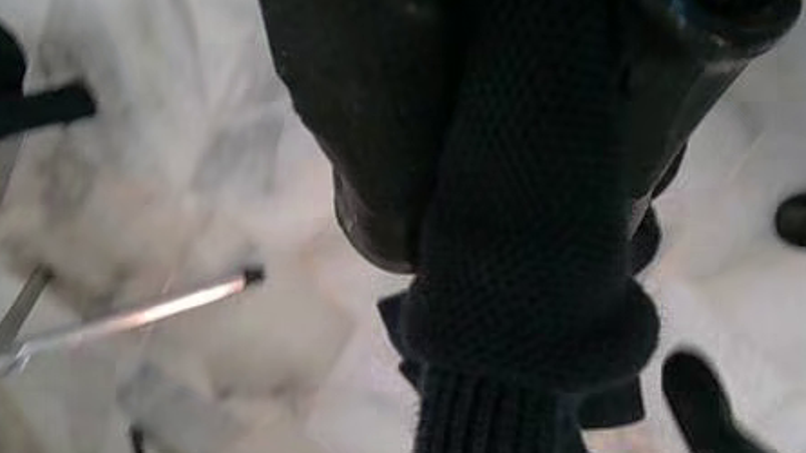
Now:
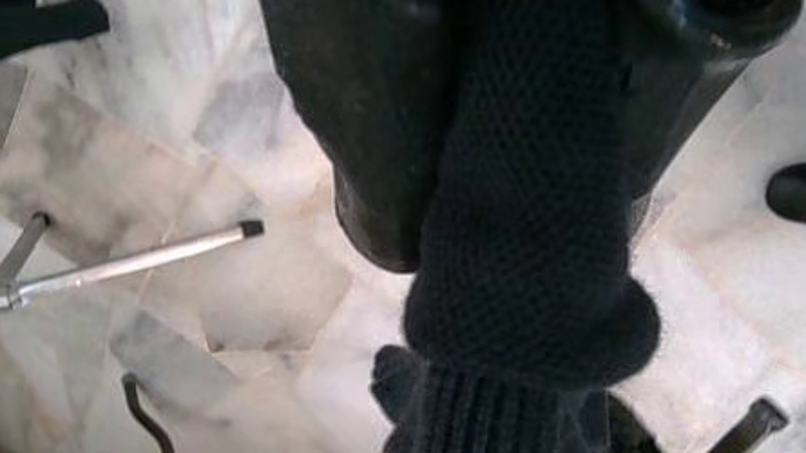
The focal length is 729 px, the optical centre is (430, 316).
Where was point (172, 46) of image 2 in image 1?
[167, 97]
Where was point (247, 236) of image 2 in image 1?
[248, 282]
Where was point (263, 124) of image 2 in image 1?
[260, 170]
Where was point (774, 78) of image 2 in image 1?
[776, 106]
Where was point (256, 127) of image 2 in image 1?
[253, 174]
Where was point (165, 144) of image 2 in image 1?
[163, 193]
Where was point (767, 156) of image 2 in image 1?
[773, 187]
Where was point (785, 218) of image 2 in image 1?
[796, 247]
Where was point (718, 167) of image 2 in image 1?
[724, 197]
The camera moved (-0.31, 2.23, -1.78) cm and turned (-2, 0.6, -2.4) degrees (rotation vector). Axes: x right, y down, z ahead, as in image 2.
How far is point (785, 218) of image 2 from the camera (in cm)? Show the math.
Match in image 1: (796, 247)
Lens distortion: small
Corrected for the turn = (796, 247) rotated by (2, -0.6, 2.4) degrees = (791, 237)
Shift in y = 237 − 218 = 19 px
Pixels from centre = 237 − 316 = -79 px
Depth = (focal length × move down − pixels from centre × move ahead) ÷ shift = (729 × 2.23 − (-79) × (-1.78)) ÷ 19 = (1625.67 − 140.62) ÷ 19 = 1485.05 ÷ 19 = 78.2 cm
